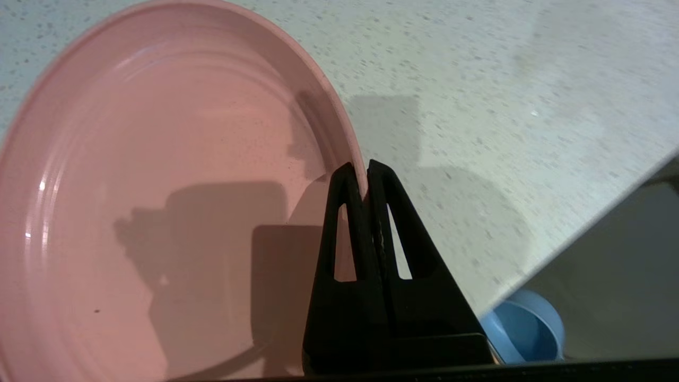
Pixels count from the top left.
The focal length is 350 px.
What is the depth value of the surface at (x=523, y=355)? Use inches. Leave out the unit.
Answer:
20.8
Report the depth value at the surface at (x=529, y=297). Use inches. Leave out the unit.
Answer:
19.9
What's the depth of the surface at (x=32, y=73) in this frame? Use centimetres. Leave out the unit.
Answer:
22.1
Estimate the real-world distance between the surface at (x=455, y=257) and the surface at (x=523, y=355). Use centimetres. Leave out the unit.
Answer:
41.9
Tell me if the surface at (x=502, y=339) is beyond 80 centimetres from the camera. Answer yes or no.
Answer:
No
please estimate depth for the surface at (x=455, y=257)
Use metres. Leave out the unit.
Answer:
0.231
